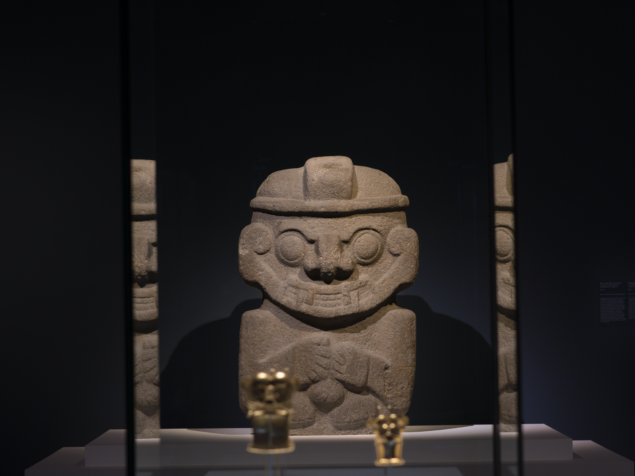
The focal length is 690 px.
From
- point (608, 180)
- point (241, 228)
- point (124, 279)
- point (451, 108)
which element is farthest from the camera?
point (608, 180)

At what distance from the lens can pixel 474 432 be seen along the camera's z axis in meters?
2.17

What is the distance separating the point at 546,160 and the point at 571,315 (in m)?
0.90

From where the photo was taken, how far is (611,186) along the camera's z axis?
3.97m

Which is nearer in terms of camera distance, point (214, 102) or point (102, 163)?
point (214, 102)

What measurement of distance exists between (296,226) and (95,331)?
156cm

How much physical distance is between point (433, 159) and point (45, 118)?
8.16ft

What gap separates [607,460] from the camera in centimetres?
323

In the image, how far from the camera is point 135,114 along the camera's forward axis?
1958mm

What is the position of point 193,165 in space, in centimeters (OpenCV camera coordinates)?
(-42, -24, 234)

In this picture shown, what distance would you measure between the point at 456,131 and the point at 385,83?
366 millimetres

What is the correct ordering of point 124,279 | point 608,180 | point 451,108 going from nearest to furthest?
1. point 124,279
2. point 451,108
3. point 608,180

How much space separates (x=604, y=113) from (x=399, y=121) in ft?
6.12

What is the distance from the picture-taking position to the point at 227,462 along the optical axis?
7.13 ft

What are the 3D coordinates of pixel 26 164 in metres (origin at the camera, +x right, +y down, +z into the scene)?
(-1.69, -0.43, 4.01)

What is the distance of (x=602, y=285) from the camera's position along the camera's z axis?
3.97 metres

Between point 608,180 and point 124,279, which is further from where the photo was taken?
point 608,180

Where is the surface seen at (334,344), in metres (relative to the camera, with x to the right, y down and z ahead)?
(0.08, 0.49, 3.19)

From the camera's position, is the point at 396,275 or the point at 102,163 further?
the point at 102,163

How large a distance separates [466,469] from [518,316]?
1.57ft

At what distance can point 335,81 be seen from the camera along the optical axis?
8.85 ft

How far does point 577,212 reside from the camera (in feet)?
13.1

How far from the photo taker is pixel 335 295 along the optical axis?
10.5ft
